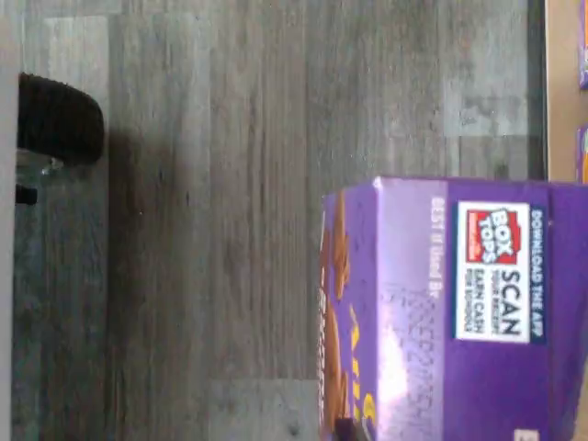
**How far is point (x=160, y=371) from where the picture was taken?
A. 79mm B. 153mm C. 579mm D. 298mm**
C

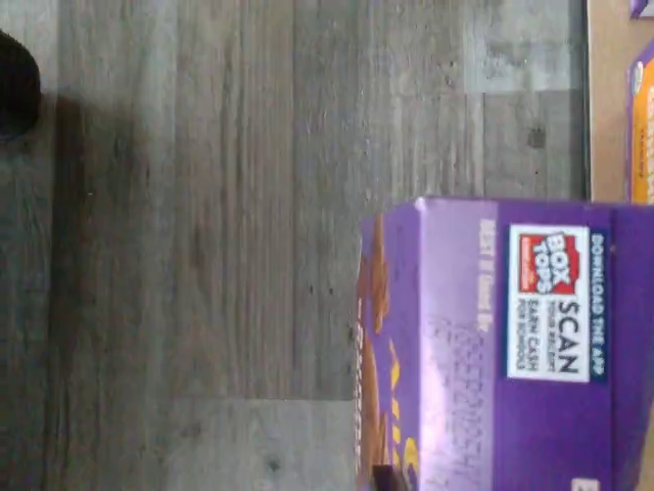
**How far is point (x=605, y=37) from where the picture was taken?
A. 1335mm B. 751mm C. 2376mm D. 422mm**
D

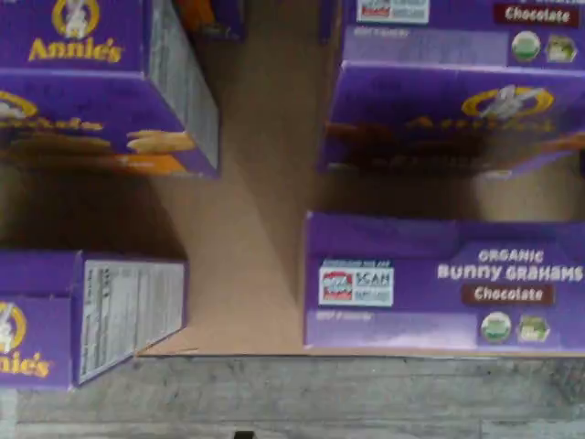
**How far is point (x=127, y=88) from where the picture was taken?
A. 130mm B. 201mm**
B

